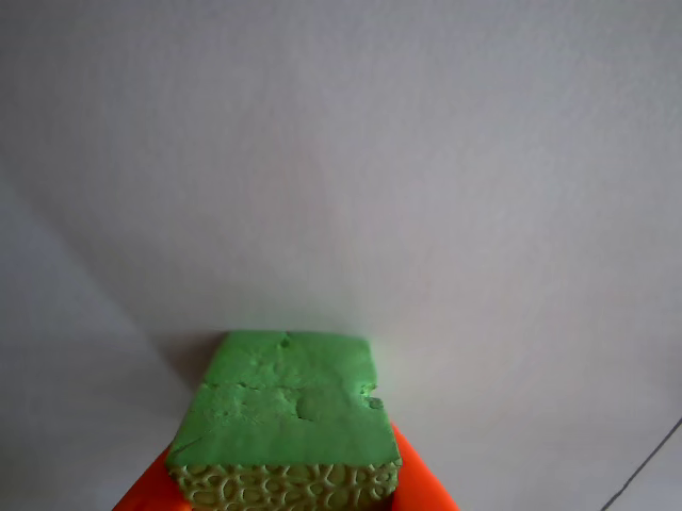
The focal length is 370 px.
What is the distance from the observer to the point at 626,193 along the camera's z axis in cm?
7.2

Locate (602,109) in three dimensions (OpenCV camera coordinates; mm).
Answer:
(47, -27, 66)

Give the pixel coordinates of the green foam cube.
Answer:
(289, 416)

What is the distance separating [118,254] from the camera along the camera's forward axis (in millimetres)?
78

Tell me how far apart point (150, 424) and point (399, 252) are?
0.080 m

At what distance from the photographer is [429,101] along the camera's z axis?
0.065 meters

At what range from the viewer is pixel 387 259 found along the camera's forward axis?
0.078 meters

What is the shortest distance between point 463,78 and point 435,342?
2.18 inches

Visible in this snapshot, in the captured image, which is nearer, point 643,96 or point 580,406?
point 643,96

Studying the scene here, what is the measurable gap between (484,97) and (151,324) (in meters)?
0.084

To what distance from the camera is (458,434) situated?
0.099 m

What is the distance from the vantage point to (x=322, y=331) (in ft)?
0.280

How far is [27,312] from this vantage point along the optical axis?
3.33 inches

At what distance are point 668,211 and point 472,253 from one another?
0.128ft

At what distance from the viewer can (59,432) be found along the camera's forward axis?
100mm

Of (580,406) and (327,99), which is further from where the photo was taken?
(580,406)

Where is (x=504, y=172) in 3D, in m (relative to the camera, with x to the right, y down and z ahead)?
(0.031, -0.017, 0.070)

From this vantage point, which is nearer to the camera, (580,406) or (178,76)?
(178,76)
